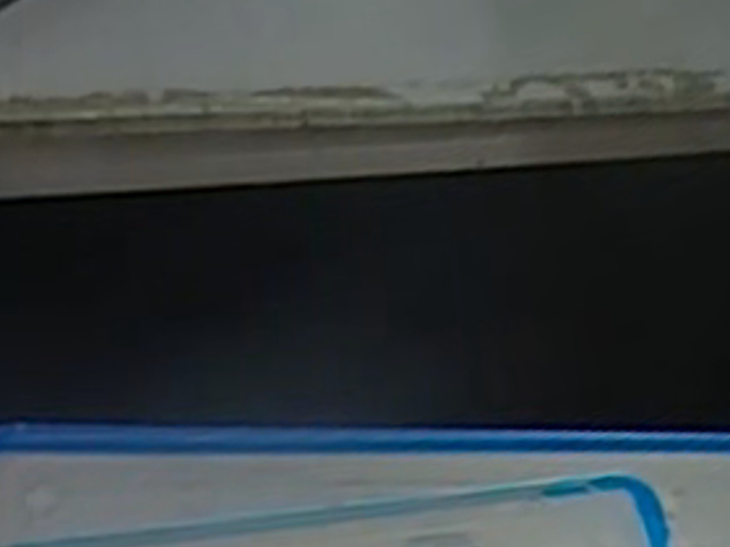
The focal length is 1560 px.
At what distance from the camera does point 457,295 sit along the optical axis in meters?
0.300

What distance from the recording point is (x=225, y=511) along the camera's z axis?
0.195m

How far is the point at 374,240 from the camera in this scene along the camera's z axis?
29.2 centimetres

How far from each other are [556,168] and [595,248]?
0.018 metres

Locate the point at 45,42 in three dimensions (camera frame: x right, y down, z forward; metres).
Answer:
(-0.066, -0.047, 0.320)

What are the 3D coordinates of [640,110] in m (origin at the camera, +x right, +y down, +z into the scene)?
(0.054, -0.032, 0.305)

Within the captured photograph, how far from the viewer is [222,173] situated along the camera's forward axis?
0.287m

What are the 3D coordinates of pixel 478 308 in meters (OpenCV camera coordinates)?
(0.022, 0.007, 0.302)

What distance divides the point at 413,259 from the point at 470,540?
0.108 metres

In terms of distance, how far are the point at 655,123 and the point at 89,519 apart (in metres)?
0.151

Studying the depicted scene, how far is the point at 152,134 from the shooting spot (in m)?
0.295

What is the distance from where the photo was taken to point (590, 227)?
0.295 metres

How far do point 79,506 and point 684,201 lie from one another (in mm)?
144

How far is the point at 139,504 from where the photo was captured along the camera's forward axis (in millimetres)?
195

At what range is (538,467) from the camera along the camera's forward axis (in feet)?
0.655

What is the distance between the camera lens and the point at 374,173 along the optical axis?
290mm

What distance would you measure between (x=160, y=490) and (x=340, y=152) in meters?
0.108
